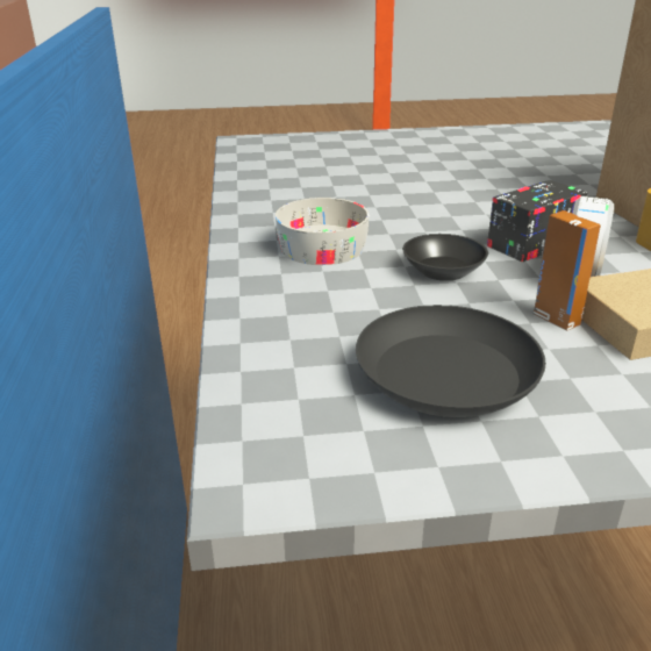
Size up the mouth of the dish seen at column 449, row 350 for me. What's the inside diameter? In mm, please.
144

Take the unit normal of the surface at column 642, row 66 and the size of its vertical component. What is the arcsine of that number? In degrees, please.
0

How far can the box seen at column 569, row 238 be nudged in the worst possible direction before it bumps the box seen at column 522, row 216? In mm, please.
100

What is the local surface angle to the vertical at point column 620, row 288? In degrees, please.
90

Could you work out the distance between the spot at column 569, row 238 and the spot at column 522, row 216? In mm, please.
141

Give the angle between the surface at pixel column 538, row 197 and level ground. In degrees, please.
0

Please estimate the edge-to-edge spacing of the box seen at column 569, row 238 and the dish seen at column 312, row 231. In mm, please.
199

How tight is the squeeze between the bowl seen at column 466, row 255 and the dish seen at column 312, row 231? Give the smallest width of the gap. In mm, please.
46

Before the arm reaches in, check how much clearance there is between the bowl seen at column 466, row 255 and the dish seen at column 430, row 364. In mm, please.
73

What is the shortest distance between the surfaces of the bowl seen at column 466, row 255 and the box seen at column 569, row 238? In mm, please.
73

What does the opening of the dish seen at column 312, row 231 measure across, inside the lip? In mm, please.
98

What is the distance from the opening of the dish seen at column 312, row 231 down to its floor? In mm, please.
32

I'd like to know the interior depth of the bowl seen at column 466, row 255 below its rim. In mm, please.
19

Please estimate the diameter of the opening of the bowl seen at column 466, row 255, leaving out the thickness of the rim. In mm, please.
82

